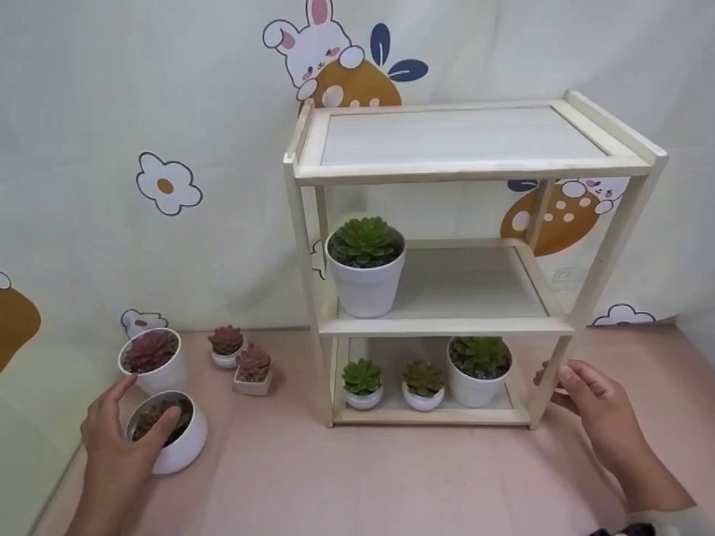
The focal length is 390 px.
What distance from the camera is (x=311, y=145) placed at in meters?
0.372

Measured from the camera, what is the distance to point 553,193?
52.8 centimetres

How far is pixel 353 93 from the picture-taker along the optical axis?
0.451 meters

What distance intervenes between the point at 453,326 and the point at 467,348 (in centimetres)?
9.7

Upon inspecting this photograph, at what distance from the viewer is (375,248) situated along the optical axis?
16.12 inches

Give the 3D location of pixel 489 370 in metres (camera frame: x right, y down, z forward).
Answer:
(0.180, 0.139, 0.533)

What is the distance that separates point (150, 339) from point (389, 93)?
0.496 metres

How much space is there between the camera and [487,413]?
56.5cm

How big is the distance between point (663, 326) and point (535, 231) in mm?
385

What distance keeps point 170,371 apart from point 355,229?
46.6 centimetres

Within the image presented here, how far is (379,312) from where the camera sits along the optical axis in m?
0.465

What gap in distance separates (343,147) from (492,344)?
1.097ft

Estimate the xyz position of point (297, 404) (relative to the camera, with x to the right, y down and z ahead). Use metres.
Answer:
(-0.097, 0.220, 0.626)

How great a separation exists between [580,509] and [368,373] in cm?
31.1

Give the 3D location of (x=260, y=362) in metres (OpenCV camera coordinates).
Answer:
(-0.150, 0.146, 0.602)

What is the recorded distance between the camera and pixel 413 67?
16.34 inches

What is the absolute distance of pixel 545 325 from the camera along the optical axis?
452mm

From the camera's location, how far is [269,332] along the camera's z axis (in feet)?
2.385
